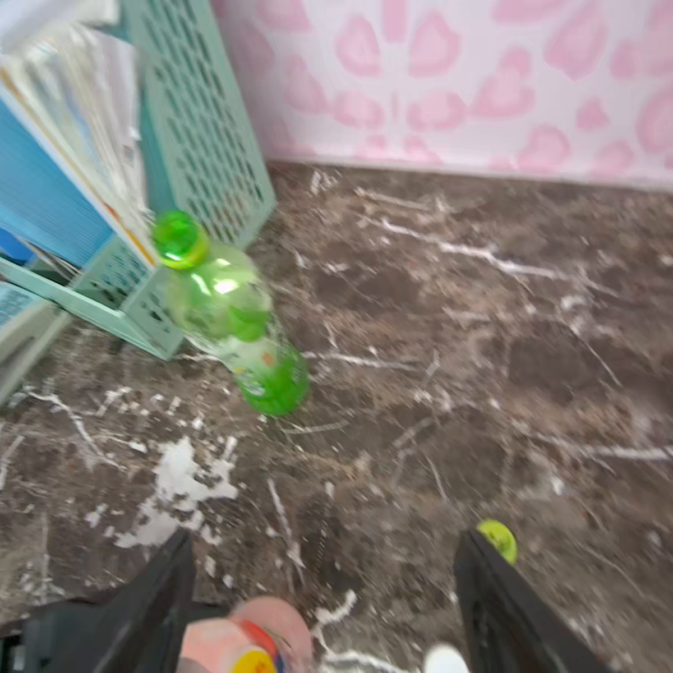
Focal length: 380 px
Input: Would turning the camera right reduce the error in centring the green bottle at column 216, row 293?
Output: No.
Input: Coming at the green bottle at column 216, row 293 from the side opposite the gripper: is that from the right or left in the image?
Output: Left.
